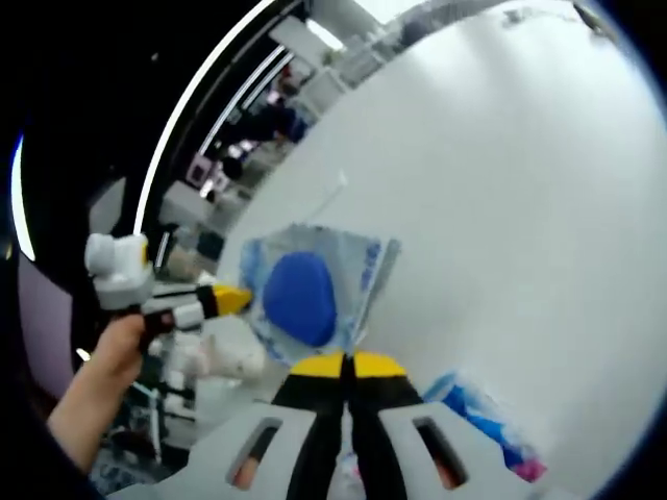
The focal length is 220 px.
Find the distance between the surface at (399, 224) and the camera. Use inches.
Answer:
9.0
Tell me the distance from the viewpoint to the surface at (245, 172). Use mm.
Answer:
2051
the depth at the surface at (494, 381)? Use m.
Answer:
0.100
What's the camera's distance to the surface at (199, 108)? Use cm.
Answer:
324.5
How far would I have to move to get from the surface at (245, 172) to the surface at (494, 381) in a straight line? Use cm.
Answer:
244.3
